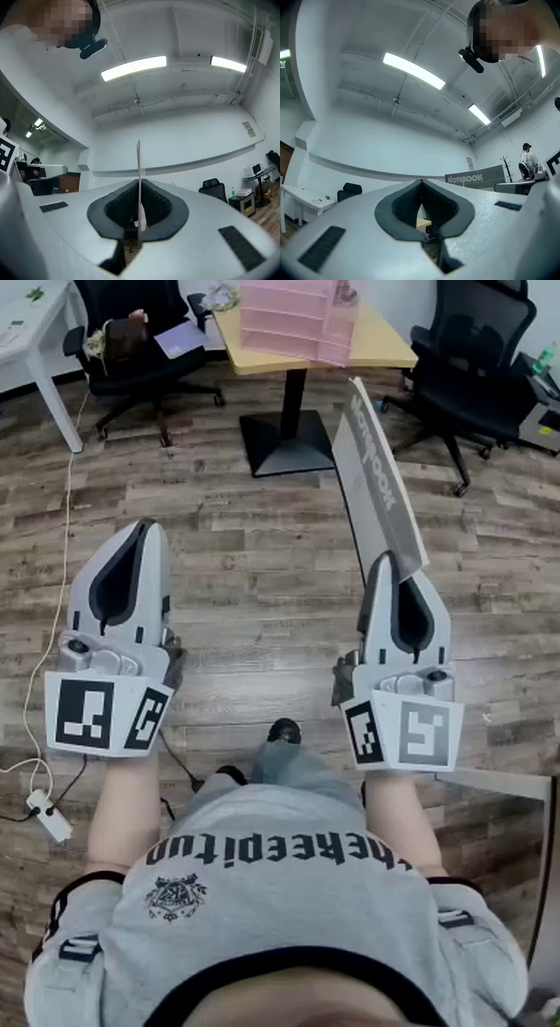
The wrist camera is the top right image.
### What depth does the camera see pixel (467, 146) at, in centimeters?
approximately 385.9 centimeters

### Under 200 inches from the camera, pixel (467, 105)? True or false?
true

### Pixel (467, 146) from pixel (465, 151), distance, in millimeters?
approximately 444 millimeters

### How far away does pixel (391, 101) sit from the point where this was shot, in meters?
approximately 2.114 meters

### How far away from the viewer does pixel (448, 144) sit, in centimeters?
approximately 317.0 centimeters

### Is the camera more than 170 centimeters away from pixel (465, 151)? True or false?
true

